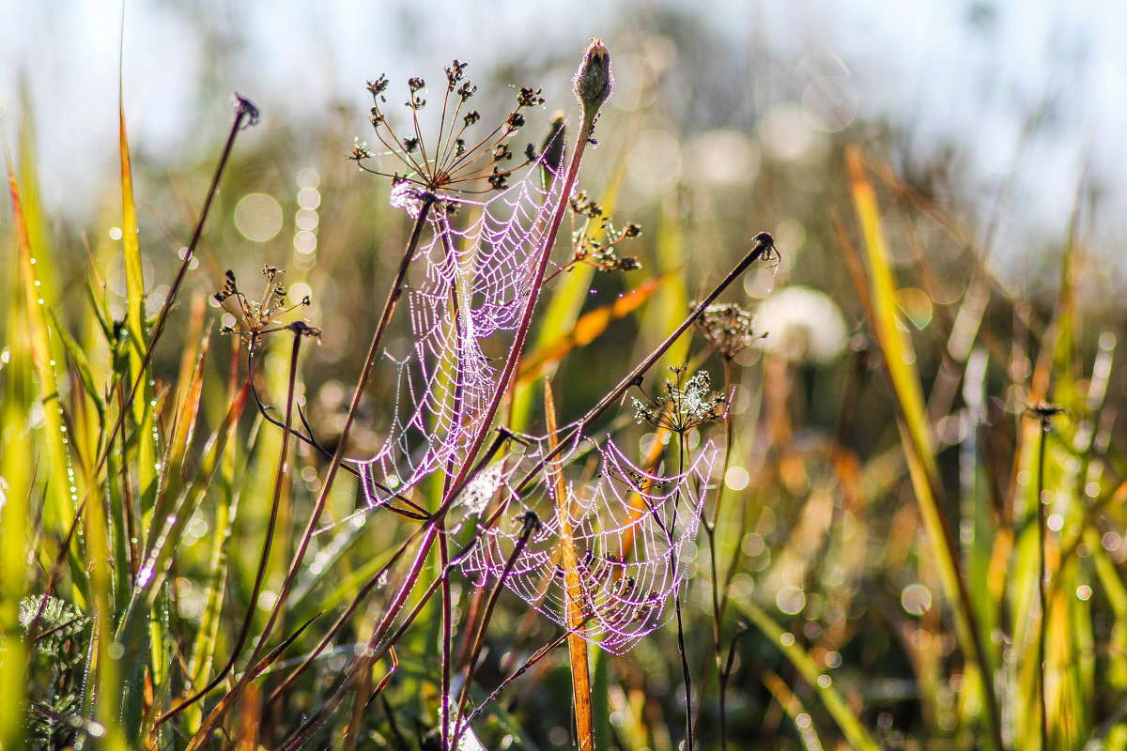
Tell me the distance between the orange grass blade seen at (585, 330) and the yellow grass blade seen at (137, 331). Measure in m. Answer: 0.170
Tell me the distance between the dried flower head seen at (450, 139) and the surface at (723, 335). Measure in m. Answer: 0.121
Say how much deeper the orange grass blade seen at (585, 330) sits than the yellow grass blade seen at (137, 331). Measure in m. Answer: 0.076
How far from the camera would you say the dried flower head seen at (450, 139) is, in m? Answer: 0.339
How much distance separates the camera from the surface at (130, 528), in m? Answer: 0.380
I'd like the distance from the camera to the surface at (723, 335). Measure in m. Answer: 0.397
